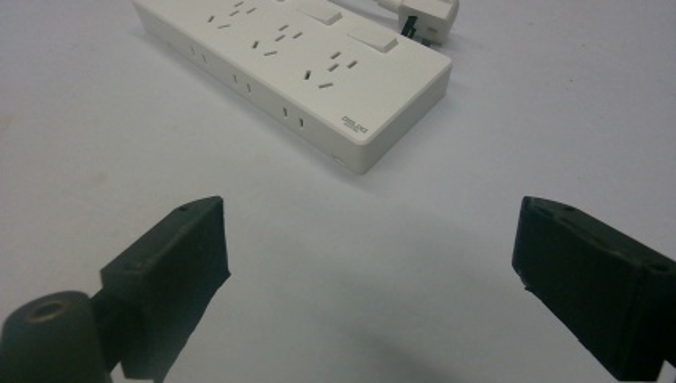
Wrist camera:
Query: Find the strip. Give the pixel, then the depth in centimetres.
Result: 295,67, 19.8 centimetres
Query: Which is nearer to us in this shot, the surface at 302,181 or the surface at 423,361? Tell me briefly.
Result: Looks like the surface at 423,361.
